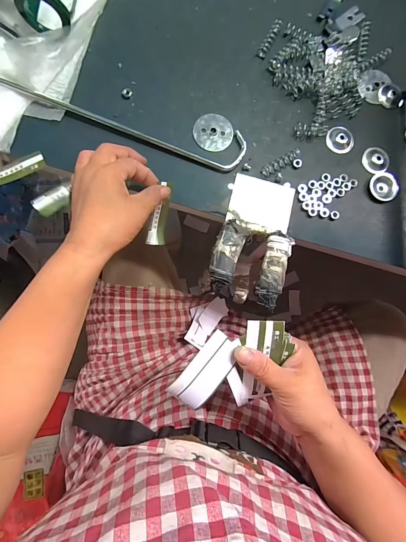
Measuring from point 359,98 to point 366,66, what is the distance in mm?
49

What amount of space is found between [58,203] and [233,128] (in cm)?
22.0

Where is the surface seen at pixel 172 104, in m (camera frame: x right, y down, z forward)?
(-0.036, -0.198, 0.330)

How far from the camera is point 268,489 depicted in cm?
21.6

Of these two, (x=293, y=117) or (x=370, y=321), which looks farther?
(x=370, y=321)

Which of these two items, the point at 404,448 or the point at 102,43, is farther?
the point at 404,448

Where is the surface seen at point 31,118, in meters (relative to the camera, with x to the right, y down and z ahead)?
(-0.195, -0.173, 0.315)

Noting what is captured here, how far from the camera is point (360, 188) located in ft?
1.098

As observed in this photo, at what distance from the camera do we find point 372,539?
238 mm

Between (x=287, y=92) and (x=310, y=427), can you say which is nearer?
(x=310, y=427)

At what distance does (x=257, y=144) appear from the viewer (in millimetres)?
333

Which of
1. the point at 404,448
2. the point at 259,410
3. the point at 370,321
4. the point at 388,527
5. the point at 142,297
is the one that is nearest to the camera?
the point at 388,527

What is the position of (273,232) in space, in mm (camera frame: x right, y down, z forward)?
(74, -41, 293)

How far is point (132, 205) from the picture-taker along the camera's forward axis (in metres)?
0.260

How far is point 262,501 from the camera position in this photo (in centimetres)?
20.5

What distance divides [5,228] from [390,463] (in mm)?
1139

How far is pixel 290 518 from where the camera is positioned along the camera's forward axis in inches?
7.83

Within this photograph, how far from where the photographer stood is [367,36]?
352mm

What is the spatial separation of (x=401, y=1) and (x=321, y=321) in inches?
19.04

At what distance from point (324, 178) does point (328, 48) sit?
0.561 feet

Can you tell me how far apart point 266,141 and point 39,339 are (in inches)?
12.48

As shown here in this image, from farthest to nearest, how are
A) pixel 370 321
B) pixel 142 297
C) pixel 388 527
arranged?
pixel 370 321
pixel 142 297
pixel 388 527

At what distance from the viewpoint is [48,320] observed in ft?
0.750
